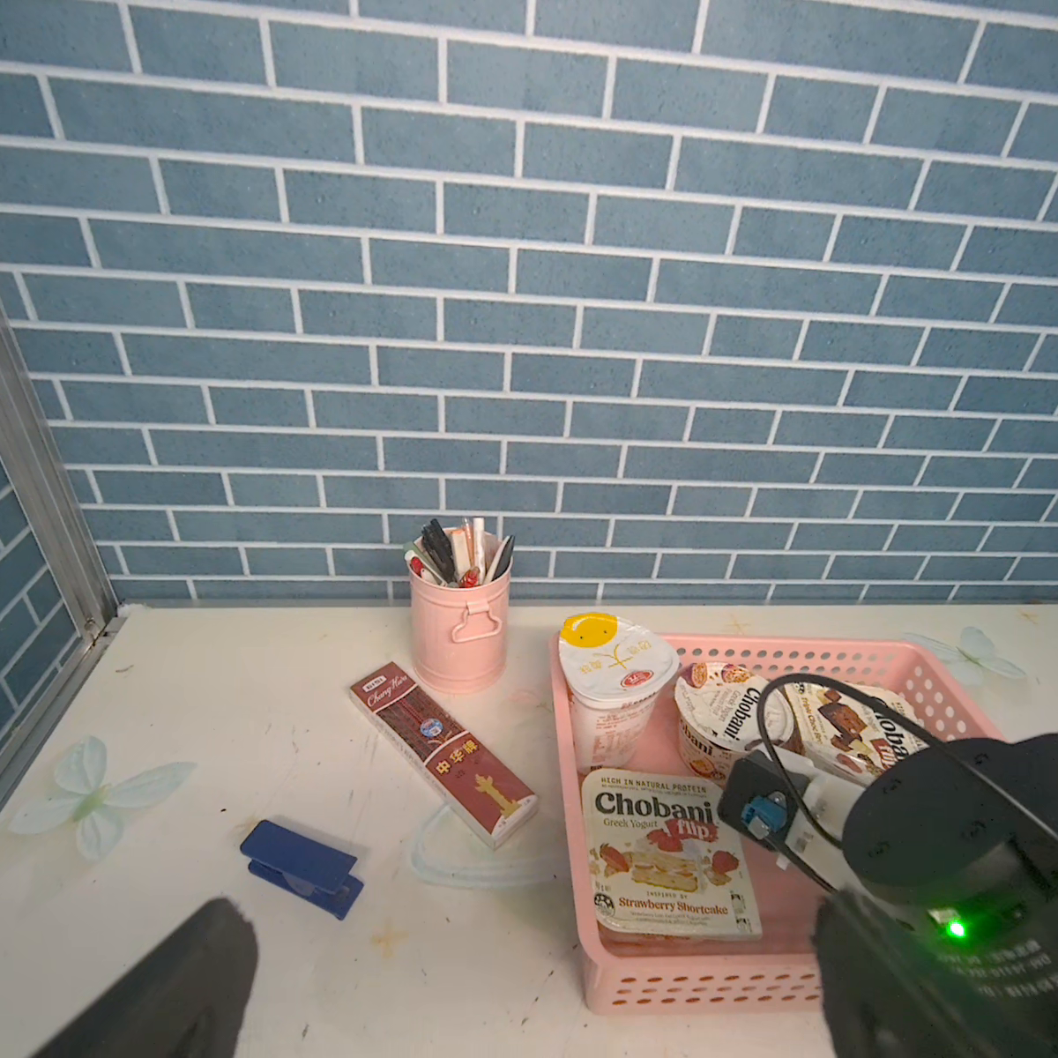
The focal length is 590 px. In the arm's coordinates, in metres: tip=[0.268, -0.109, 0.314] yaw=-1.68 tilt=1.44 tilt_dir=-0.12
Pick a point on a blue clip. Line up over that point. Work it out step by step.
Blue clip: pixel (294, 861)
Spot straight below the gripper: below the image
Error right in the image ~ -0.127 m
Error up in the image ~ 0.171 m
Image right, in the arm's axes = (cos(yaw), sin(yaw)) = (cos(-1.68), sin(-1.68)) = (-0.109, -0.994)
Image up, in the arm's axes = (-sin(yaw), cos(yaw)) = (0.994, -0.109)
Move = error right * image right + error up * image up = -0.127 * (-0.109, -0.994) + 0.171 * (0.994, -0.109) = (0.184, 0.108) m
Target = tip + move = (0.268, -0.109) + (0.184, 0.108) = (0.452, -0.001) m
Distance to move = sqrt(0.184**2 + 0.108**2) = 0.213 m
Lined up before moving (within 0.02 m)? 0.213 >= 0.02, so no
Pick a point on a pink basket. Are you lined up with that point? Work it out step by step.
Pink basket: pixel (758, 975)
Spot straight below the gripper: below the image
Error right in the image ~ 0.154 m
Error up in the image ~ 0.101 m
Image right, in the arm's axes = (cos(yaw), sin(yaw)) = (cos(-1.68), sin(-1.68)) = (-0.109, -0.994)
Image up, in the arm's axes = (-sin(yaw), cos(yaw)) = (0.994, -0.109)
Move = error right * image right + error up * image up = 0.154 * (-0.109, -0.994) + 0.101 * (0.994, -0.109) = (0.084, -0.164) m
Target = tip + move = (0.268, -0.109) + (0.084, -0.164) = (0.352, -0.273) m
Distance to move = sqrt(0.084**2 + (-0.164)**2) = 0.184 m
Lined up (within 0.02 m)? 0.184 >= 0.02, so no
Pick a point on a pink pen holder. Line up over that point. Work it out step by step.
Pink pen holder: pixel (458, 619)
Spot straight below the gripper: below the image
Error right in the image ~ -0.039 m
Error up in the image ~ 0.349 m
Image right, in the arm's axes = (cos(yaw), sin(yaw)) = (cos(-1.68), sin(-1.68)) = (-0.109, -0.994)
Image up, in the arm's axes = (-sin(yaw), cos(yaw)) = (0.994, -0.109)
Move = error right * image right + error up * image up = -0.039 * (-0.109, -0.994) + 0.349 * (0.994, -0.109) = (0.351, 0.001) m
Target = tip + move = (0.268, -0.109) + (0.351, 0.001) = (0.619, -0.108) m
Distance to move = sqrt(0.351**2 + 0.001**2) = 0.351 m
Lined up before moving (within 0.02 m)? 0.351 >= 0.02, so no
